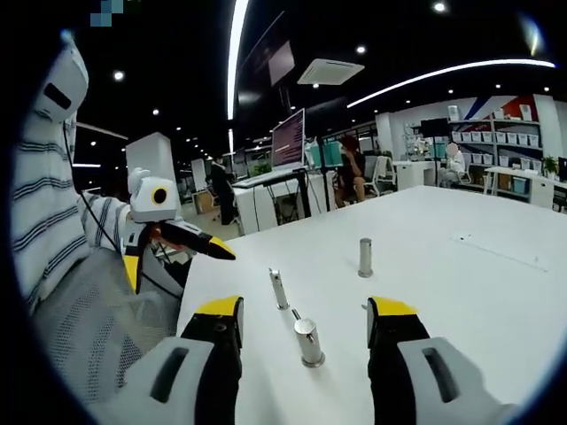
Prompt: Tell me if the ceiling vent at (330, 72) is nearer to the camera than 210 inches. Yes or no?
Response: yes

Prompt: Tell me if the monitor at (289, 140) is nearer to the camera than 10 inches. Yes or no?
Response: no

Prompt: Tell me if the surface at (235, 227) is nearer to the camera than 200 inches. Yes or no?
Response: yes

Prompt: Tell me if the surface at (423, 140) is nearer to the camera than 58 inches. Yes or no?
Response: no

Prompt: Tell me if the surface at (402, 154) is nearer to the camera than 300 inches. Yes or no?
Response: yes

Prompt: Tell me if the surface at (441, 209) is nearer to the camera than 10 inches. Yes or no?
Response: no

